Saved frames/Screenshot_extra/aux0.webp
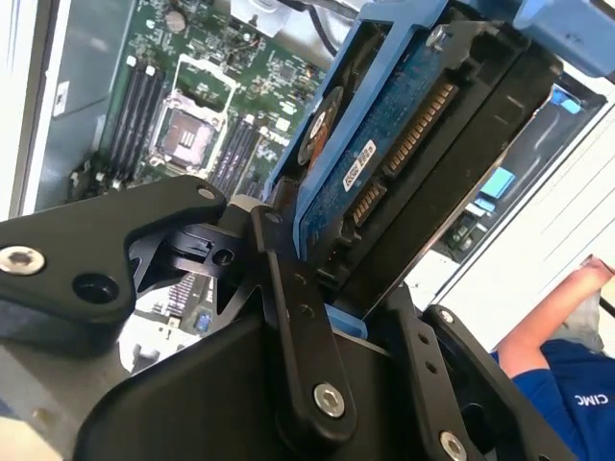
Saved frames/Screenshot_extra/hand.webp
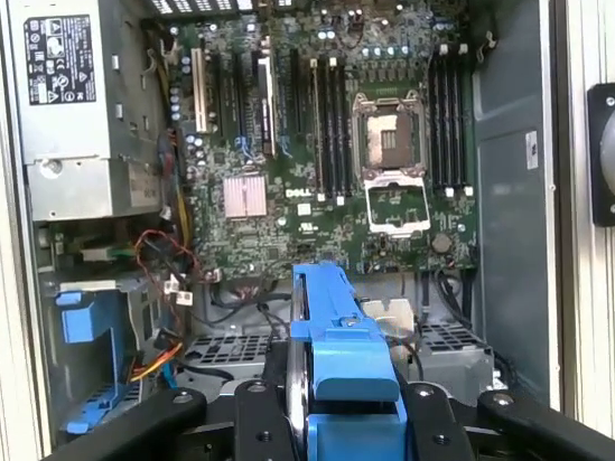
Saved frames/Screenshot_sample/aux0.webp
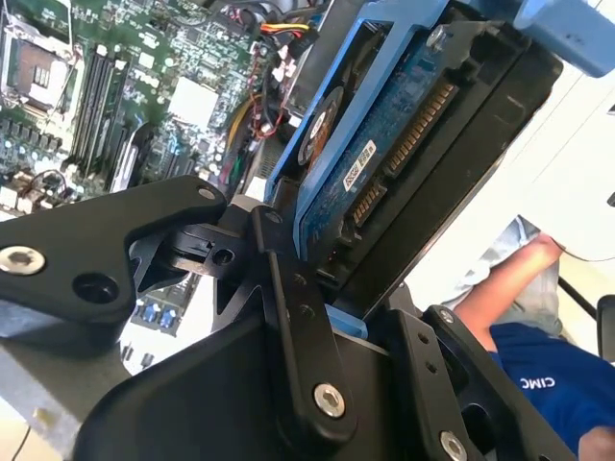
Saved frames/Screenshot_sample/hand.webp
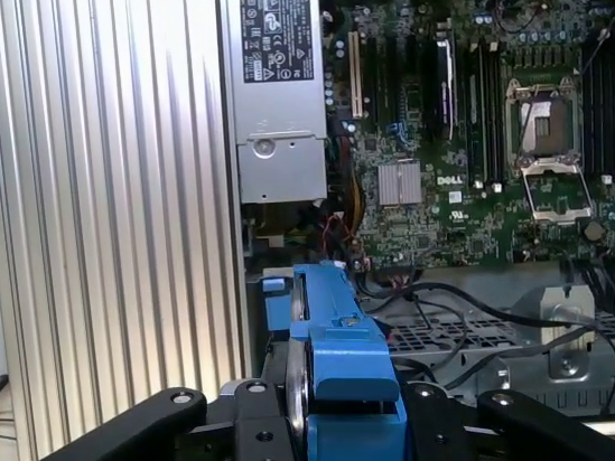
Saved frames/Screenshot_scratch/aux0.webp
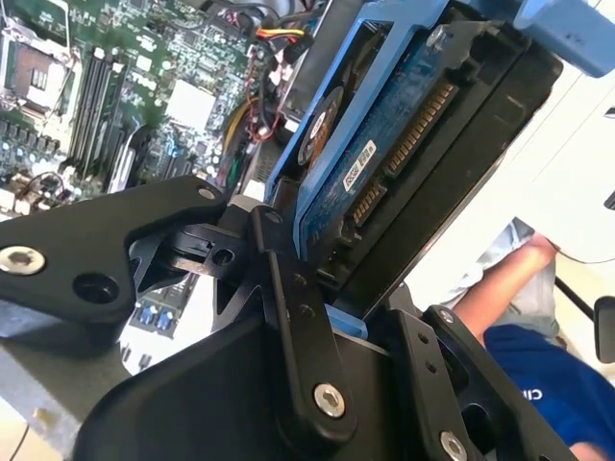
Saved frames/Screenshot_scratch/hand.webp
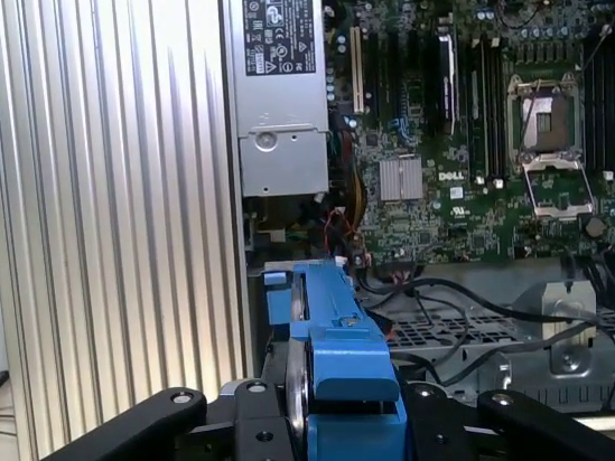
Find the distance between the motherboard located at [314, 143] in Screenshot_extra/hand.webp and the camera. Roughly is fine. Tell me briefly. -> 47 cm or so.
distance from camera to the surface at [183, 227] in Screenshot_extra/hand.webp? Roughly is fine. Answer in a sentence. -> That's 41 cm.
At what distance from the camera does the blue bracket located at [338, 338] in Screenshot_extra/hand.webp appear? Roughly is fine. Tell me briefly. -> Roughly 11 cm from the viewpoint.
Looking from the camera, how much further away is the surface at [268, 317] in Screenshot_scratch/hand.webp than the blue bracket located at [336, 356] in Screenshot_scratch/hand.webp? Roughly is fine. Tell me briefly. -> 24 cm, approximately.
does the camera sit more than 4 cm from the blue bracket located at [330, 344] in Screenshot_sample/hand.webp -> Yep.
